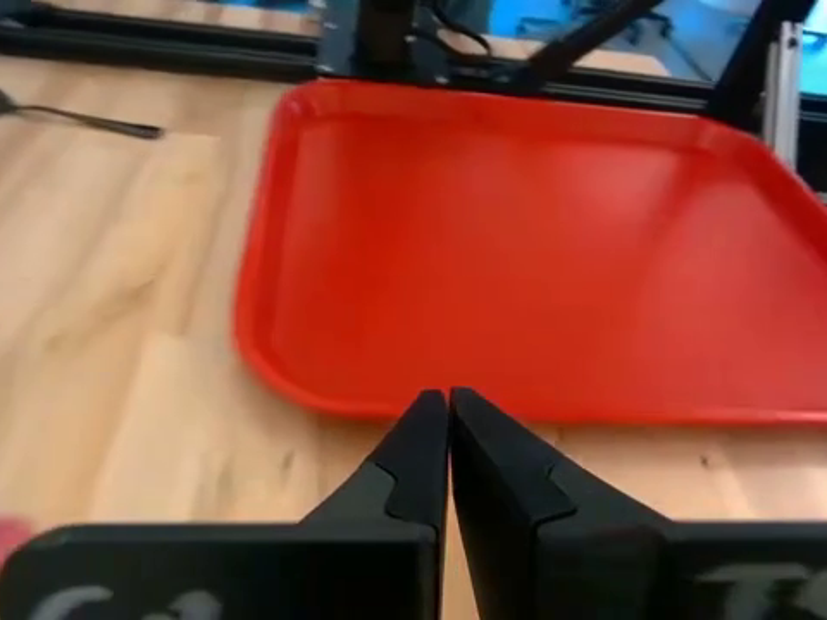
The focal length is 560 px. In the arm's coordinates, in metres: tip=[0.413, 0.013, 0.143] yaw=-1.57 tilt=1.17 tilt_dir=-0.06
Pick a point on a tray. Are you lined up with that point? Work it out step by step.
Tray: at (562, 243)
Where the gripper would land if lowered straight down: below the picture
Error right in the picture ≈ 0.129 m
Error up in the picture ≈ 0.267 m
Picture right, in the arm's axes = (cos(yaw), sin(yaw)) = (cos(-1.57), sin(-1.57)) = (0.001, -1.000)
Picture up, in the arm's axes = (-sin(yaw), cos(yaw)) = (1.000, 0.001)
Move = error right * picture right + error up * picture up = 0.129 * (0.001, -1.000) + 0.267 * (1.000, 0.001) = (0.267, -0.129) m
Goal = tip + move = (0.413, 0.013) + (0.267, -0.129) = (0.680, -0.116) m
Length of the move = sqrt(0.267^2 + (-0.129)^2) = 0.297 m
Lined up (within 0.02 m)? 0.297 >= 0.02, so no
